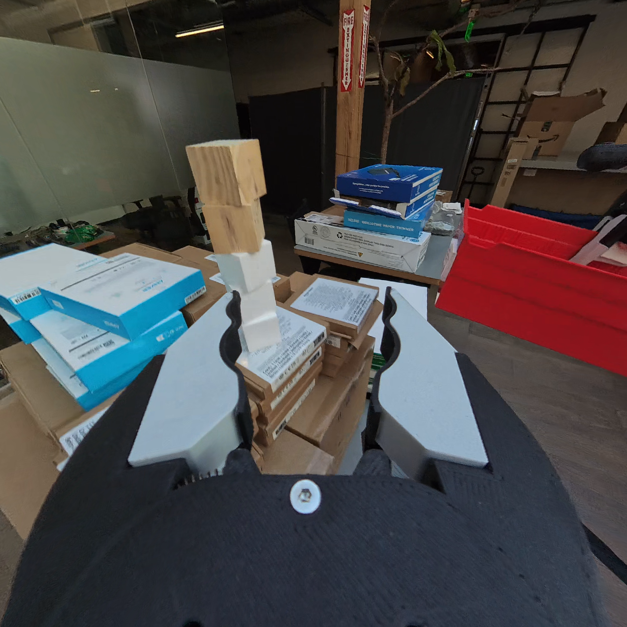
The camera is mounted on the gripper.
nearest to cam (the spot at pixel [377, 82]|the spot at pixel [452, 10]):
spot at pixel [452, 10]
the spot at pixel [66, 132] camera range (centimetres):
174
which nearer the spot at pixel [346, 597] vs the spot at pixel [123, 115]:
spot at pixel [346, 597]
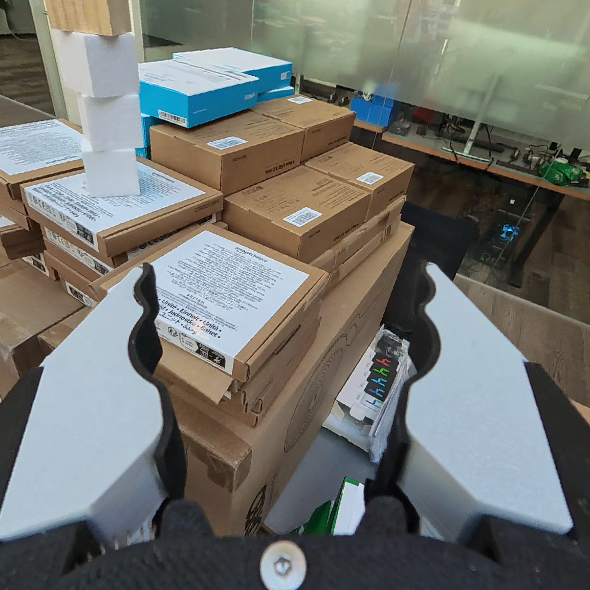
nearest to cam (the spot at pixel [363, 397]|the spot at pixel [18, 115]):
spot at pixel [363, 397]
the spot at pixel [341, 312] camera range (centimetres):
56
which nearer the spot at pixel [505, 190] vs the spot at pixel [588, 144]:
spot at pixel [588, 144]
